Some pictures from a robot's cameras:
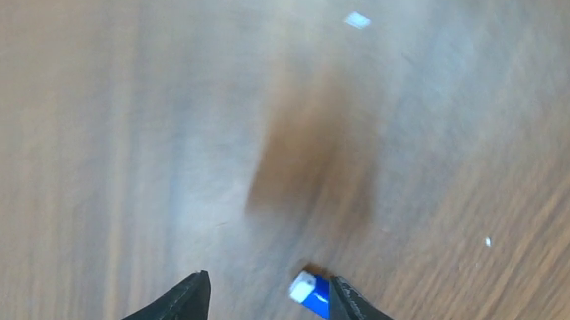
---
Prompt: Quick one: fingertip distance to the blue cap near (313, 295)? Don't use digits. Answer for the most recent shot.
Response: forty-four millimetres

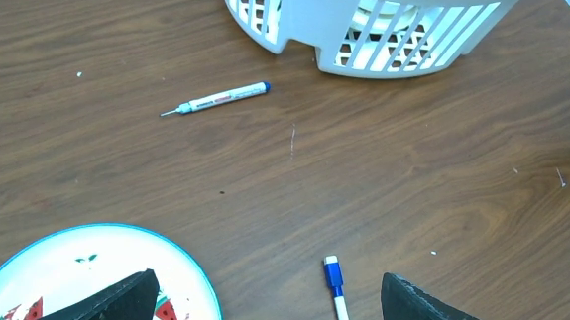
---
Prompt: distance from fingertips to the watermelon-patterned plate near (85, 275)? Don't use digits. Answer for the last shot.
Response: two hundred fifty-six millimetres

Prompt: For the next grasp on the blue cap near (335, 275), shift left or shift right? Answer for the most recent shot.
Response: right

